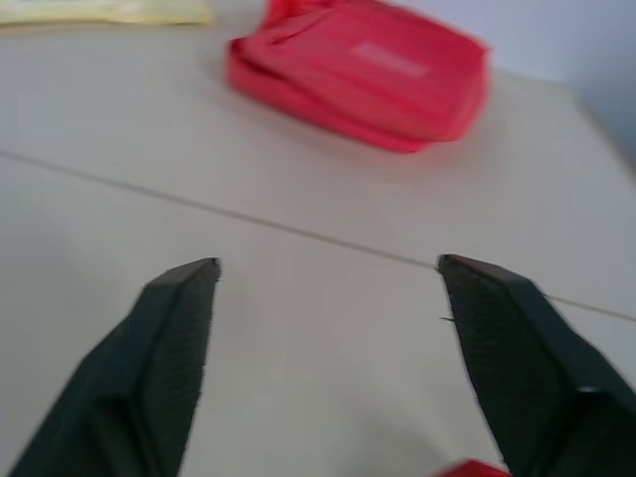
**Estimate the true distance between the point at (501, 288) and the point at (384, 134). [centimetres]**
27.8

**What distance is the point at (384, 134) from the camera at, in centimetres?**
33.3

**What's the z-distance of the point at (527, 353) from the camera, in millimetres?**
64

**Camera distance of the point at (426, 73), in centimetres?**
38.0

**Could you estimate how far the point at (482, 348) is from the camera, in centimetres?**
7.8

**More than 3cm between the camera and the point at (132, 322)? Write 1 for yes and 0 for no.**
1

